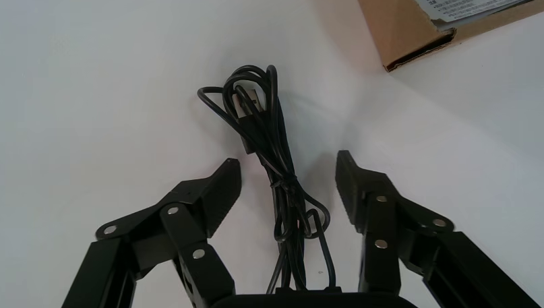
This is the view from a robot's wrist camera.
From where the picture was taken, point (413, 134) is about 0.185 metres away.
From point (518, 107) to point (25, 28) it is 0.300 metres.
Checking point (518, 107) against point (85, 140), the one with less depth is point (85, 140).
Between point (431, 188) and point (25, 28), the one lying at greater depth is point (431, 188).
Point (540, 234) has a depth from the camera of 0.208 metres.
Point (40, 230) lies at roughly 0.142 metres from the camera.
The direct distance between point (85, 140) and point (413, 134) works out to 0.187 metres.
